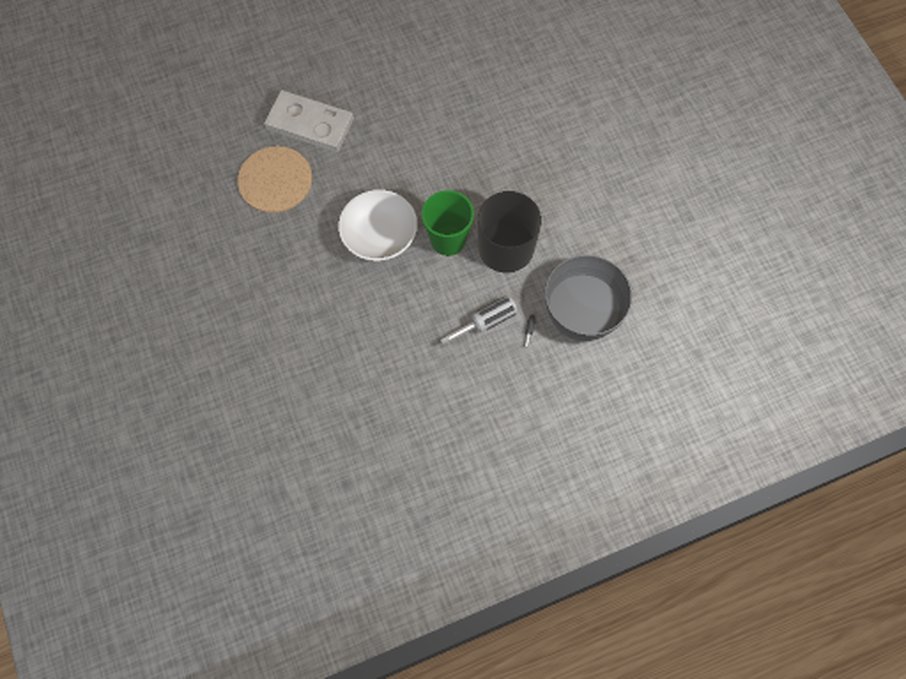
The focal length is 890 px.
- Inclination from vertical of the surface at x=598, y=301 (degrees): 90
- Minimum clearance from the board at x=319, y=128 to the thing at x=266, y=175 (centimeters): 1.8
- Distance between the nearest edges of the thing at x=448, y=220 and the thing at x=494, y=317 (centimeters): 8.5
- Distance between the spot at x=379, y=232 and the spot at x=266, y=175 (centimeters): 17.8
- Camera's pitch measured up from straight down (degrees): 19
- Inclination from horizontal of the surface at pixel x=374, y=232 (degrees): 0
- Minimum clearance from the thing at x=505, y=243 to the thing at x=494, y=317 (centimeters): 3.8
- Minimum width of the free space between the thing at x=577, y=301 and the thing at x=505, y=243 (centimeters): 3.9
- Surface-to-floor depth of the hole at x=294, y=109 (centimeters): 0.8
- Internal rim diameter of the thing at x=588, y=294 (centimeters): 10.4
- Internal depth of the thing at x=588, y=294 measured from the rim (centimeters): 4.4
